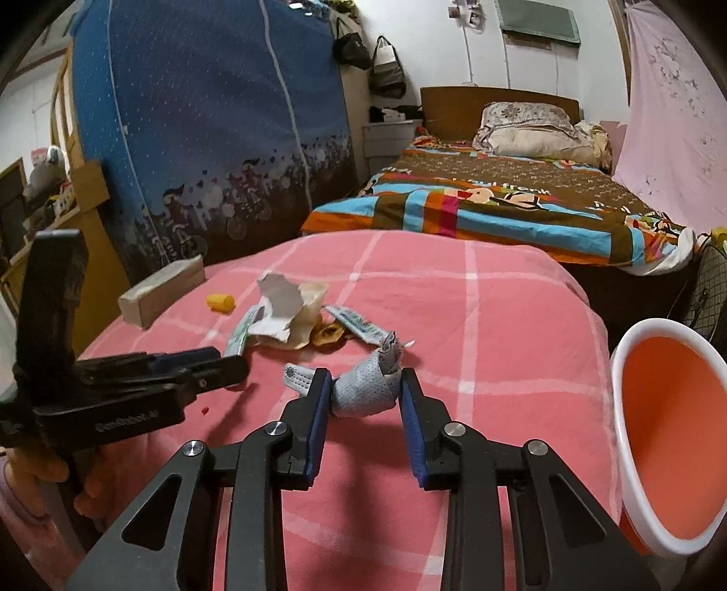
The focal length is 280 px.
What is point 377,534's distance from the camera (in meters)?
0.088

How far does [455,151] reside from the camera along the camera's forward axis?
61.68 inches

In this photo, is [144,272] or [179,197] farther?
[144,272]

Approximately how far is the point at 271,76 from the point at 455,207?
101.2 centimetres

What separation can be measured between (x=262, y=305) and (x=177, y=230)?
0.725 metres

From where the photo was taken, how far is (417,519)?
0.301 ft

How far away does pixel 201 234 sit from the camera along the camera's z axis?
2.558ft

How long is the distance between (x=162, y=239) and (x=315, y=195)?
82.0 cm

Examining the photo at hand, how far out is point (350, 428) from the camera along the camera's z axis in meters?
0.134

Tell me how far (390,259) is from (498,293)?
0.362 ft

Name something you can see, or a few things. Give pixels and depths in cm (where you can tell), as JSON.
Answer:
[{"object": "counter", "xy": [499, 346], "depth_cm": 16.1}, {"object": "orange bin", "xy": [672, 436]}, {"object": "crumpled grey wrapper", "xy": [363, 393], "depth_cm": 10.4}, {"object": "bed", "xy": [499, 199], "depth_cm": 60.4}]

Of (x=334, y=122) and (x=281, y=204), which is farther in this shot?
(x=334, y=122)

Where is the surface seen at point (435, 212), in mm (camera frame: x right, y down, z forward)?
(167, -201, 585)

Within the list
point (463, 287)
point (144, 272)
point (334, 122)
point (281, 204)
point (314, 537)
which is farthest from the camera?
point (334, 122)

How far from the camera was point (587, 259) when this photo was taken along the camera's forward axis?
468 mm

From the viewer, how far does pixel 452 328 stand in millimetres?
181

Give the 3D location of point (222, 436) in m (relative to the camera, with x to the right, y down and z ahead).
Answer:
(-0.082, 0.079, 0.140)

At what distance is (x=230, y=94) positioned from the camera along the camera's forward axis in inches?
28.39
